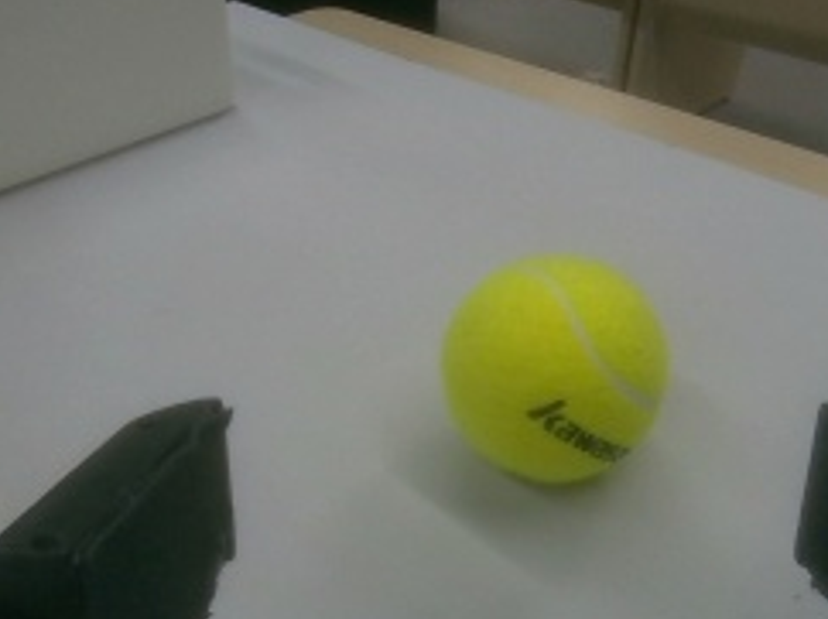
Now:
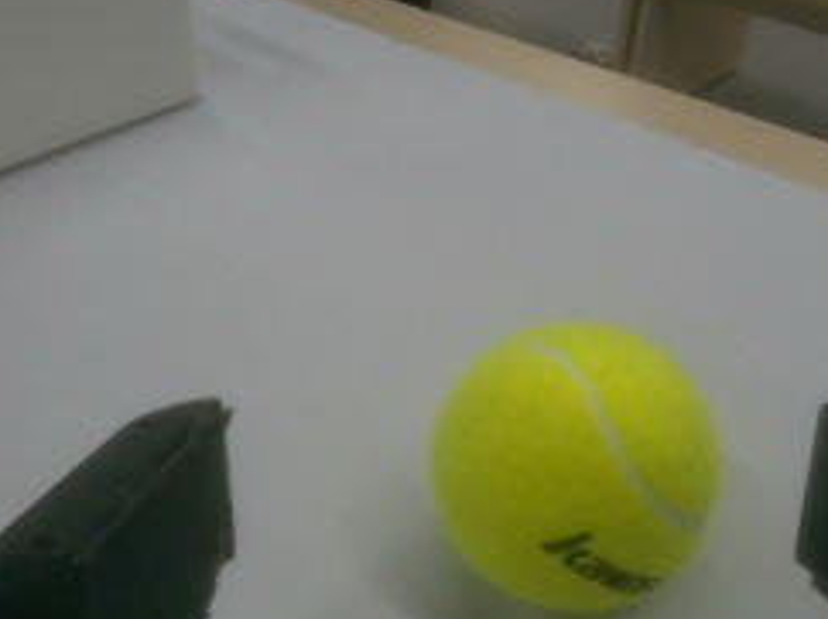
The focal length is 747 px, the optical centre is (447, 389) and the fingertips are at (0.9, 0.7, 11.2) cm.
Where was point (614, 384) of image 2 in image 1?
[581, 290]
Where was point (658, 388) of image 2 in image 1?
[616, 293]
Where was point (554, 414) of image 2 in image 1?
[534, 310]
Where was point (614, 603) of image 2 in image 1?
[586, 471]
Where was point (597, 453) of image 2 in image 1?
[567, 338]
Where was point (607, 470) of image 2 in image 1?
[575, 350]
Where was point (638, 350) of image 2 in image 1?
[602, 269]
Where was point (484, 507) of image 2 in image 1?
[480, 386]
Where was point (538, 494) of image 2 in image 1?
[523, 371]
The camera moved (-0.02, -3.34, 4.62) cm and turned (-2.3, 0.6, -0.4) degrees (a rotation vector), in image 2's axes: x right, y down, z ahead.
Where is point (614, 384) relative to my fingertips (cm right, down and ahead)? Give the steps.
Same point in image 1: (581, 290)
Lens distortion: small
Without the rotation = (581, 290) rotated by (2.3, -0.6, 0.4) degrees = (575, 260)
Parallax in y = 260 − 384 = -124 px
Pixels from centre = 260 − 389 = -129 px
Depth = (focal length × move down − pixels from centre × move ahead) ÷ parallax = (747 × (-3.34) − (-129) × 4.62) ÷ (-124) = (-2494.98 − (-595.98)) ÷ (-124) = -1899 ÷ (-124) = 15.3 cm
Right of the camera = (x − centre x) × depth ÷ focal length = (614 − 447) × 15.3 ÷ 747 = 3.4 cm
Down from the camera = (y − centre y) × depth ÷ focal length = (384 − 389) × 15.3 ÷ 747 = -0.1 cm
Offset = (right, down, depth) − fingertips = (3.4, -0.1, 15.3) − (0.9, 0.7, 11.2) = (2.5, -0.8, 4.1) cm
Between the fingers? no
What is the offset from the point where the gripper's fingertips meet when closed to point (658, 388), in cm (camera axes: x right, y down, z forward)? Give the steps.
Same point in image 1: (616, 293)
Lens distortion: small
Without the rotation = (616, 293) rotated by (2.3, -0.6, 0.4) degrees = (610, 264)
Parallax in y = 264 − 388 = -124 px
Pixels from centre = 264 − 389 = -125 px
Depth = (focal length × move down − pixels from centre × move ahead) ÷ parallax = (747 × (-3.34) − (-125) × 4.62) ÷ (-124) = (-2494.98 − (-577.5)) ÷ (-124) = -1917.48 ÷ (-124) = 15.5 cm
Right of the camera = (x − centre x) × depth ÷ focal length = (658 − 447) × 15.5 ÷ 747 = 4.4 cm
Down from the camera = (y − centre y) × depth ÷ focal length = (388 − 389) × 15.5 ÷ 747 = 0.0 cm
Offset = (right, down, depth) − fingertips = (4.4, 0.0, 15.5) − (0.9, 0.7, 11.2) = (3.5, -0.7, 4.3) cm
Between the fingers? no
